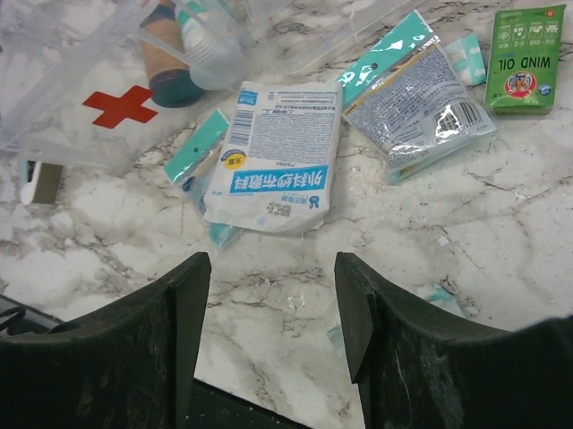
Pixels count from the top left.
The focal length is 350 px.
Compared with panning left, does panning the camera right carry less or more chance of the red cross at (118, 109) blocking the middle of the view? Less.
Suppose the robot spins its wrist half a turn around the camera's viewing axis. Would the teal-topped packet at (413, 31) then appear left or right of the red cross? Left.
Cutting the print down the middle and keeping only the right piece, would you still have most of the teal-topped packet at (413, 31)? Yes.
